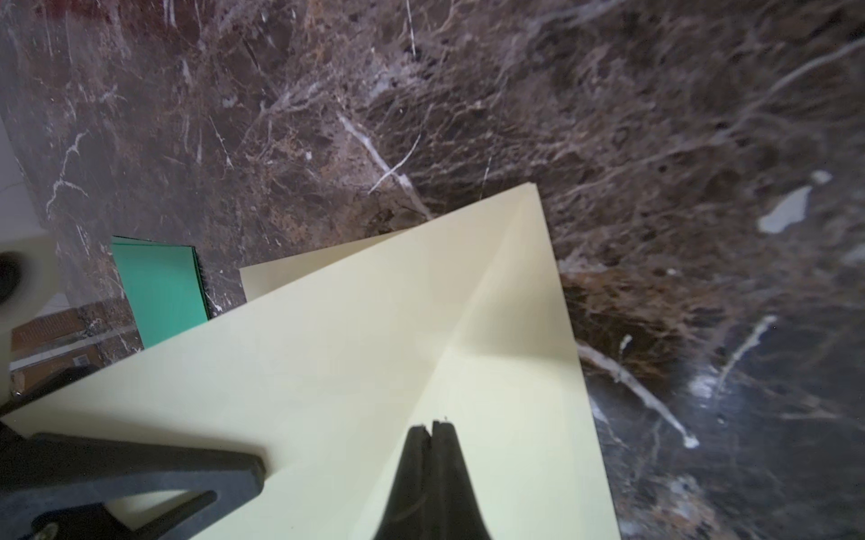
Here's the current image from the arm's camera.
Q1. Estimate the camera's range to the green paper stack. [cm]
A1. 27.9 cm

